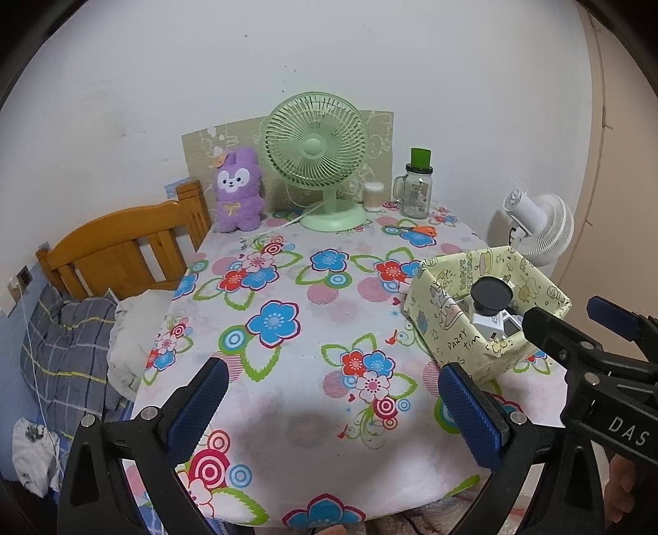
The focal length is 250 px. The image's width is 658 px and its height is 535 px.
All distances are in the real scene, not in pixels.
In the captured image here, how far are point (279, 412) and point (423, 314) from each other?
21.7 cm

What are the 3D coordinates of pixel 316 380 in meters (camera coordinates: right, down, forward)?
(-0.019, 0.114, 0.297)

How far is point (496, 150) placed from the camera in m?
0.64

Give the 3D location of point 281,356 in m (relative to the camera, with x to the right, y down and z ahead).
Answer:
(-0.067, 0.092, 0.327)

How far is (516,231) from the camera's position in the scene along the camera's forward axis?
68.3 cm

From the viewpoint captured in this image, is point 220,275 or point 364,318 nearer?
point 364,318

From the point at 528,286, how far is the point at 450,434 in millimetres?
252

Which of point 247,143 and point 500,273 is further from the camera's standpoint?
point 247,143

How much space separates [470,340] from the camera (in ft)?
0.73

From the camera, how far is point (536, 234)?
0.64 m

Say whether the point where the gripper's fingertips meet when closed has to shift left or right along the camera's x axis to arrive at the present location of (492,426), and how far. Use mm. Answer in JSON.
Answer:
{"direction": "right", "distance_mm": 53}

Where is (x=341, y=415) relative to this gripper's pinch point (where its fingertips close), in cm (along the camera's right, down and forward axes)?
(1.2, 10.9, 12.9)

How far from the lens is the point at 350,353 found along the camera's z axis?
326mm

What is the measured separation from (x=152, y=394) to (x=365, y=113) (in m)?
0.77

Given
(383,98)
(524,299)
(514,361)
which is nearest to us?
(514,361)

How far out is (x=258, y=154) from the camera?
600 mm

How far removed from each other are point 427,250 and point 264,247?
1.172 feet

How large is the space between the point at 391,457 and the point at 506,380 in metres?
0.19

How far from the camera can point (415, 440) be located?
228mm

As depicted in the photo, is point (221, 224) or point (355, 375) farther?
point (221, 224)

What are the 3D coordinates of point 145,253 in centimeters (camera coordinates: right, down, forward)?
(-64.9, -11.7, 70.2)

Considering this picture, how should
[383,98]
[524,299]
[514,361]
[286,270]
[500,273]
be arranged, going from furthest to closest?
[383,98] → [286,270] → [500,273] → [524,299] → [514,361]

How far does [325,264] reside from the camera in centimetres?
48.4

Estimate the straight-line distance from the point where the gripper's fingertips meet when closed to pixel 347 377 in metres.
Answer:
0.18

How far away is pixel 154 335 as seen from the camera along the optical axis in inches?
17.31

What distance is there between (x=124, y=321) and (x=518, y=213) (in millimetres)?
1171

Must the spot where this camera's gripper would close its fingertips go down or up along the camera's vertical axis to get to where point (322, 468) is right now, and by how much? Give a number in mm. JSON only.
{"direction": "down", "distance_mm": 151}
